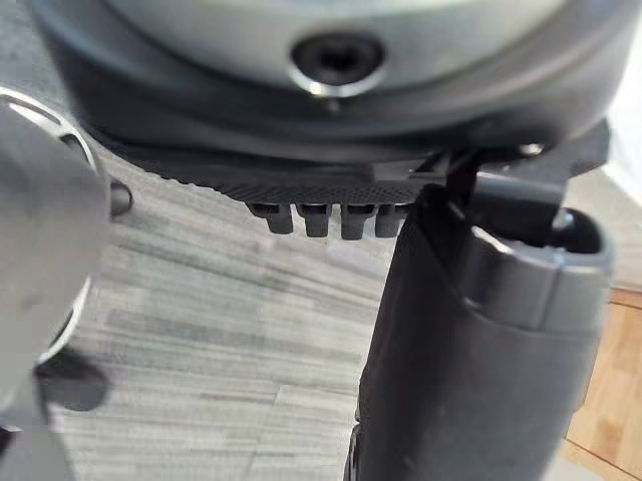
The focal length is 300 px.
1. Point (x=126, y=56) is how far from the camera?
4.4 centimetres.
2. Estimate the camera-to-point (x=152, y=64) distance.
It's 4.4 centimetres away.
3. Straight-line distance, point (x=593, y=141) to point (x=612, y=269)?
2.1 centimetres or so.
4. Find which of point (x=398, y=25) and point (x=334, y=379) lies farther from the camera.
point (x=334, y=379)
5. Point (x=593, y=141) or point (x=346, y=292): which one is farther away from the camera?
I think point (x=346, y=292).
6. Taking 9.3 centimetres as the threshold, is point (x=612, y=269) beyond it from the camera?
No
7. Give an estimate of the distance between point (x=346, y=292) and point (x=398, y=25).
Around 71.3 centimetres, point to point.
